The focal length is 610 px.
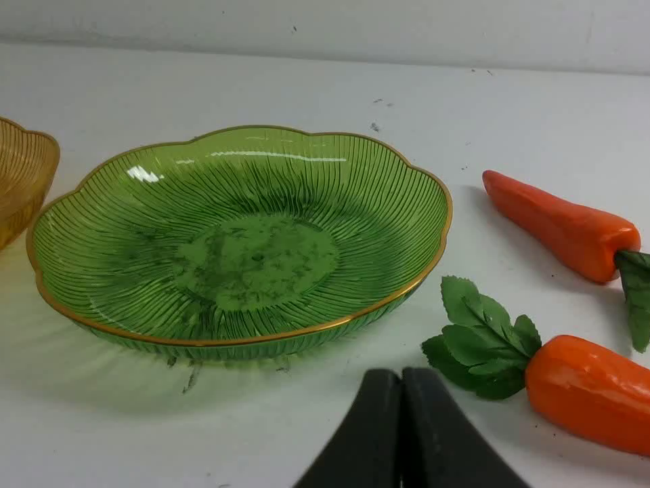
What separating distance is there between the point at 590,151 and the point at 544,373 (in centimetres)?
33.1

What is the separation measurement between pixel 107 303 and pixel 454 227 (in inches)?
9.11

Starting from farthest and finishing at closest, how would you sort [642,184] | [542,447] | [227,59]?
[227,59] → [642,184] → [542,447]

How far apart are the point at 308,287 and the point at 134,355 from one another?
104 millimetres

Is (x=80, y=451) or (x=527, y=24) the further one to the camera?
(x=527, y=24)

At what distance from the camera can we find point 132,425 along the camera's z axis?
299mm

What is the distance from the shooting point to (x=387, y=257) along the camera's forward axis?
1.282 ft

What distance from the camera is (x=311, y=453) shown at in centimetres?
27.8

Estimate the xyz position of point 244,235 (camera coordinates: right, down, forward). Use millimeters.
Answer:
(-55, -6, 430)

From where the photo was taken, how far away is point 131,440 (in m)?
0.291

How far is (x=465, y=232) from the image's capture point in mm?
428

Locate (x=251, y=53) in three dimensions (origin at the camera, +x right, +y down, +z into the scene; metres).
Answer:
(-0.091, -0.238, 0.787)

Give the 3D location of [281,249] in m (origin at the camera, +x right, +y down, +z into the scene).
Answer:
(-0.029, 0.003, 0.414)

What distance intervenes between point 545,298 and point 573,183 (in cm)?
16.1

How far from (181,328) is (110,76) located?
0.468 meters

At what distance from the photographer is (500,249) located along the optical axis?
1.338 feet

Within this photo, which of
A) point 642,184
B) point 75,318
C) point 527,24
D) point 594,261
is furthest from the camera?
point 527,24

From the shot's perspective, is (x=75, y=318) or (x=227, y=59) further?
(x=227, y=59)

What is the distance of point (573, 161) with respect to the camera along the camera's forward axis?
0.514 m

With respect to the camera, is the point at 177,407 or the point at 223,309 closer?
the point at 177,407

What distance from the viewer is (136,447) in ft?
0.944

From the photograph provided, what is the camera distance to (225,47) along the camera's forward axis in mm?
791

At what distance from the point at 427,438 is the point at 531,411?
225 millimetres
